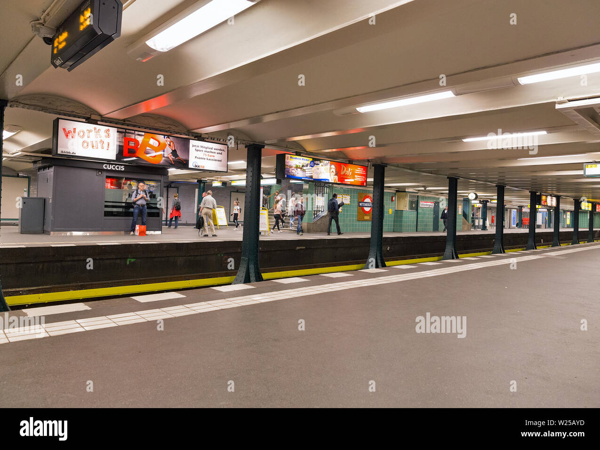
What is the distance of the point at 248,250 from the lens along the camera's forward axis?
24.6 ft

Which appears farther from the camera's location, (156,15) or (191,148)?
(191,148)

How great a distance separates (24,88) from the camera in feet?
15.4

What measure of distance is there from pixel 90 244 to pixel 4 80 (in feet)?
16.3

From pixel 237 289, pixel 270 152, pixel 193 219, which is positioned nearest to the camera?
pixel 237 289

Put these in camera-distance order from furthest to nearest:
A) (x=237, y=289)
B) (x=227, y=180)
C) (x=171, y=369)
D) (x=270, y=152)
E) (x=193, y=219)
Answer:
(x=193, y=219), (x=227, y=180), (x=270, y=152), (x=237, y=289), (x=171, y=369)

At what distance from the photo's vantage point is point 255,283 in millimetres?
6817

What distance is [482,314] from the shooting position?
489 cm

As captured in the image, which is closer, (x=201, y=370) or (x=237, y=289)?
(x=201, y=370)

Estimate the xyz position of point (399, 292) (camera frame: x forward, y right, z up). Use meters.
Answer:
(6.17, 1.62, -1.09)

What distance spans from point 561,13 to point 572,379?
2784 mm

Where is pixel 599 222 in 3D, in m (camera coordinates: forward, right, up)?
(51.18, 40.39, 0.35)

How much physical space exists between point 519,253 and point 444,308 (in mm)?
10702

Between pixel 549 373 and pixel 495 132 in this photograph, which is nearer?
pixel 549 373

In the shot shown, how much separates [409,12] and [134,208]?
11921mm

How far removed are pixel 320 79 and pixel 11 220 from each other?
23444 millimetres

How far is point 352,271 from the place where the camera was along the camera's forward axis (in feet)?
27.4

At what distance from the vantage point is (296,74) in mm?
4653

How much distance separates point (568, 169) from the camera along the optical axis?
10.9 metres

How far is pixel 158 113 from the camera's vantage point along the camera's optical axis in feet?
21.6

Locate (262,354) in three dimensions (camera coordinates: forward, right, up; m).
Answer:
(3.32, -0.32, -1.13)

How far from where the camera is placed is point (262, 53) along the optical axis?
3.61 meters

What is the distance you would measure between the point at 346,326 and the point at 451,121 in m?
4.45
